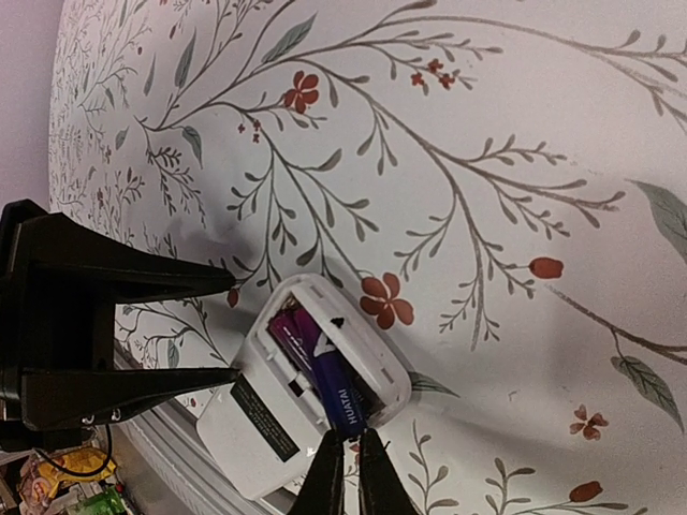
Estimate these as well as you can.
### What's the camera depth reading for point column 67, row 218?
about 0.109 meters

### I'd like the distance from the camera to point column 439, row 173.
about 0.092 meters

### Out of point column 448, row 107 and point column 286, row 137, which is closer in?
point column 448, row 107

